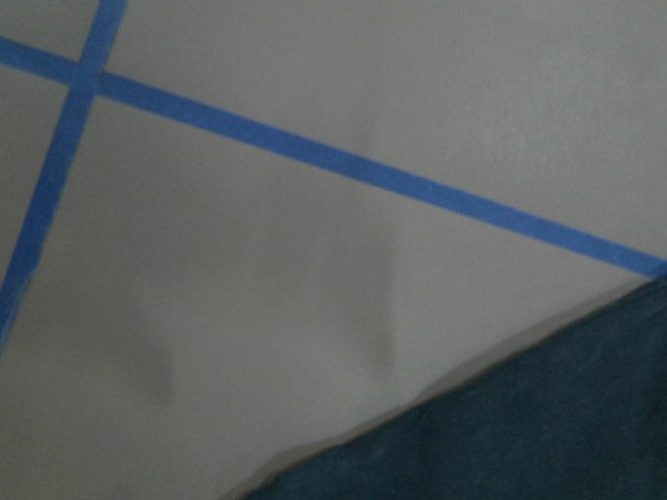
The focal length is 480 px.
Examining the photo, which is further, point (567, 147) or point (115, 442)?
point (567, 147)

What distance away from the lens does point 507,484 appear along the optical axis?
0.667 feet

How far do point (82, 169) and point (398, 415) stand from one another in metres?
0.16

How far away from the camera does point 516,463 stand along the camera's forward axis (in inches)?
8.10

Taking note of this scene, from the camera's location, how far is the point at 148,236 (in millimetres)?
189

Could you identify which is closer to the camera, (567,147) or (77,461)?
(77,461)

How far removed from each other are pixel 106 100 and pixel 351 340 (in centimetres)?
13.5

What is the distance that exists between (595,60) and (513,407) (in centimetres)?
15.6

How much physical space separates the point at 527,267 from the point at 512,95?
0.07m

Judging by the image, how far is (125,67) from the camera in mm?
188

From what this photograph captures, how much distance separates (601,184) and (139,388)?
0.21m

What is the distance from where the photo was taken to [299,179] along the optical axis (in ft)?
0.65

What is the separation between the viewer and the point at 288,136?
0.20 metres

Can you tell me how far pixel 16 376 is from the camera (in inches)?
7.19

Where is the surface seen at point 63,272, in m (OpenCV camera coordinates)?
(-0.103, 0.007, 0.185)

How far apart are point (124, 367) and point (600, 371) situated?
0.20 meters

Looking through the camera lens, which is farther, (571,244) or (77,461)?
(571,244)

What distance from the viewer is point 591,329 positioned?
21.1 cm

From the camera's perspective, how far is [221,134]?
0.19 meters

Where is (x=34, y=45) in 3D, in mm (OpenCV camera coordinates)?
(-114, -79, 184)

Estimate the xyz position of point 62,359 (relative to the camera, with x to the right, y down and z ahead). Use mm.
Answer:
(-104, 41, 185)
